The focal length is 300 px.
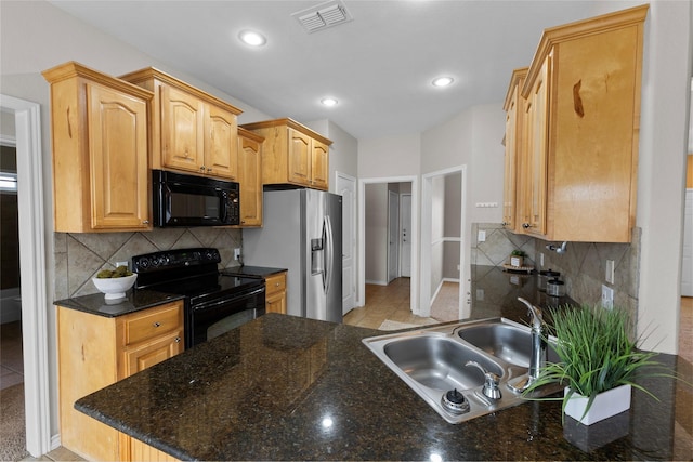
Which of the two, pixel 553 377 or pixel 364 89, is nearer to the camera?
pixel 553 377

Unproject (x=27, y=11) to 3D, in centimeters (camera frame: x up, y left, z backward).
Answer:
(123, 179, -168)

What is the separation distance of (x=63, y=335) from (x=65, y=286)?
0.96ft

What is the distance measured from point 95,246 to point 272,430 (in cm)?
200

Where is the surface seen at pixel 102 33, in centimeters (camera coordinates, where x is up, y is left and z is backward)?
(134, 165, -202)

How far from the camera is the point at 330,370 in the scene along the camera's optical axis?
964mm

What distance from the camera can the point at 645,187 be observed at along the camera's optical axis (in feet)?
3.62

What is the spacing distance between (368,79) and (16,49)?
2.33m

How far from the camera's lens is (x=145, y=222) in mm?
1978

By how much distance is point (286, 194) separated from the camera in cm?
295

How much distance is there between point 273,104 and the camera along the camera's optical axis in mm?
3312

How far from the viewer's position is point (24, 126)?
66.3 inches

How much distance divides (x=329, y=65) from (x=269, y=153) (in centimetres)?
107

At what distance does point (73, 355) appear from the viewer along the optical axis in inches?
68.6

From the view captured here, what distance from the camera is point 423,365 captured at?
1246 millimetres

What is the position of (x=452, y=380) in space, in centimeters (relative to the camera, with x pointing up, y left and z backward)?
(-59, -42, -118)

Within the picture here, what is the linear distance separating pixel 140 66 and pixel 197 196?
1.06 meters

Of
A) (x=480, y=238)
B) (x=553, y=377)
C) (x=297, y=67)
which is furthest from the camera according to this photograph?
(x=480, y=238)

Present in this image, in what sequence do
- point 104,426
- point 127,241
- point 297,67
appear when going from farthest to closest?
point 297,67 > point 127,241 > point 104,426

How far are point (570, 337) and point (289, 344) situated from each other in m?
0.91

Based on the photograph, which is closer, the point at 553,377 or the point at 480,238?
the point at 553,377

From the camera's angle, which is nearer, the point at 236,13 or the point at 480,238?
the point at 236,13

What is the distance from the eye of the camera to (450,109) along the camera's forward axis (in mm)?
3436
